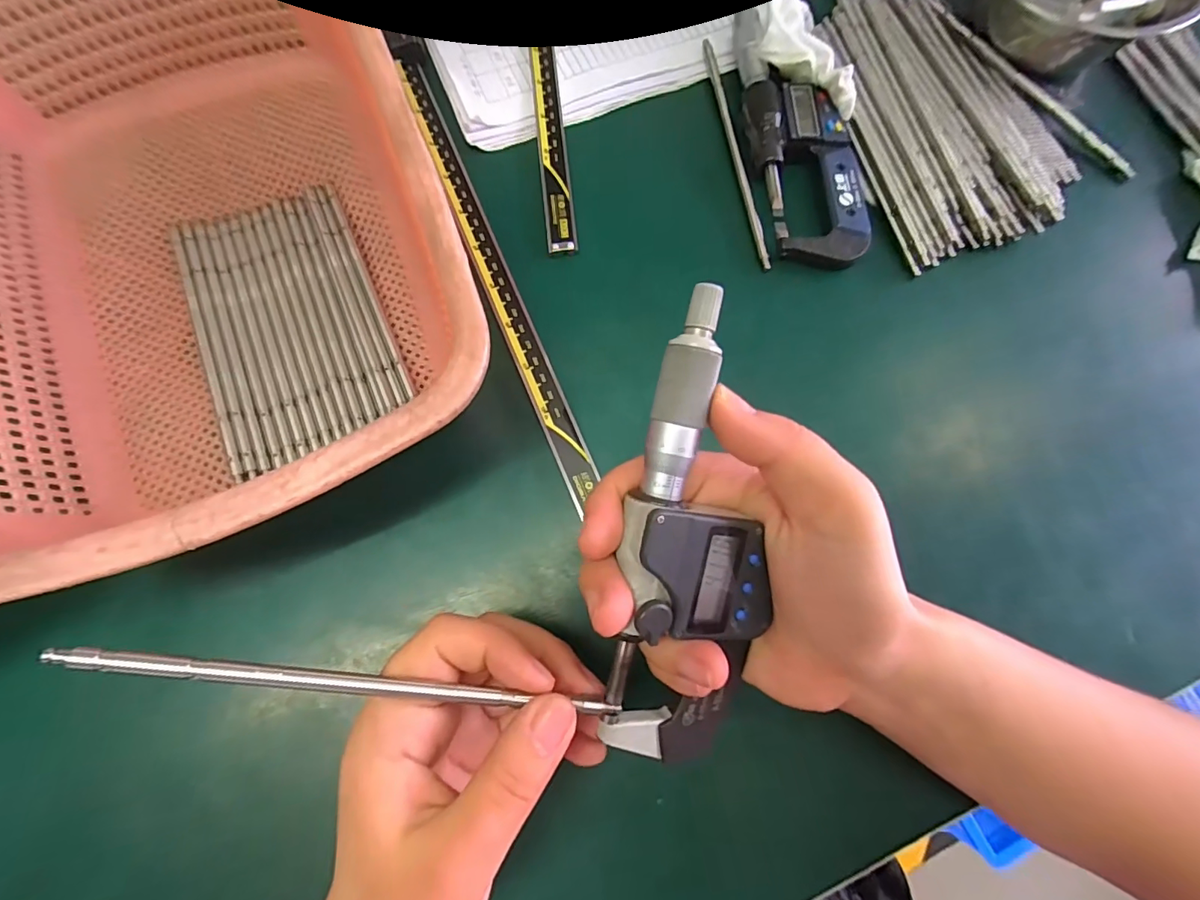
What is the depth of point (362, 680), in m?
0.152
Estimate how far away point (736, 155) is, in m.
0.292
